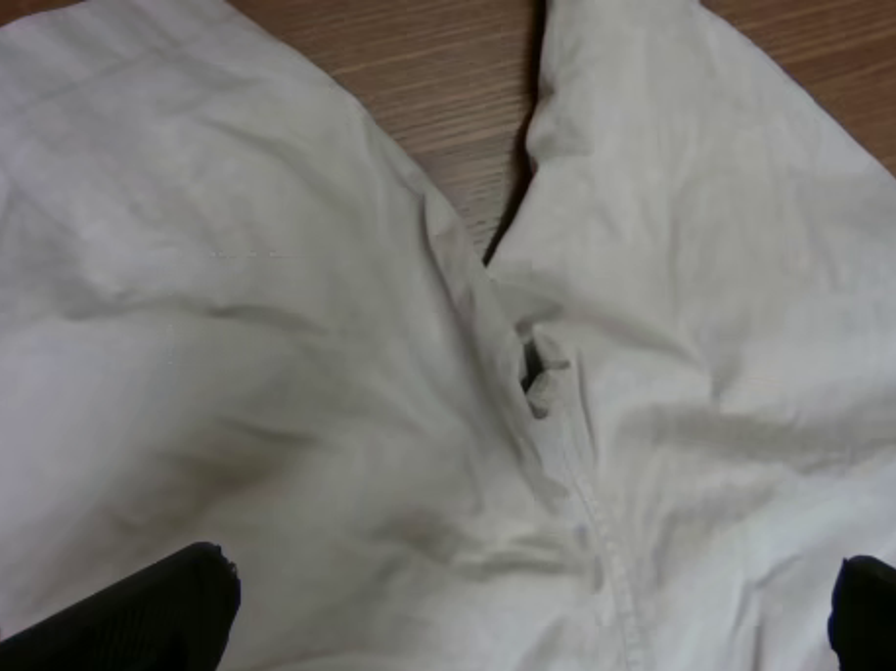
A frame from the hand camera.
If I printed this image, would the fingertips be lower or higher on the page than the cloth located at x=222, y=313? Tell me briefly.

In the image, the fingertips appear lower than the cloth located at x=222, y=313.

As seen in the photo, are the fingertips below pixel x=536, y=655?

No.

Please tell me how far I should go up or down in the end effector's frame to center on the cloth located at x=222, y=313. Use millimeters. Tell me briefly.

Go 37 millimetres down.

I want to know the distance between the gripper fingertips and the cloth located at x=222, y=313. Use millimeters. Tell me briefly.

243 millimetres from the fingertips.

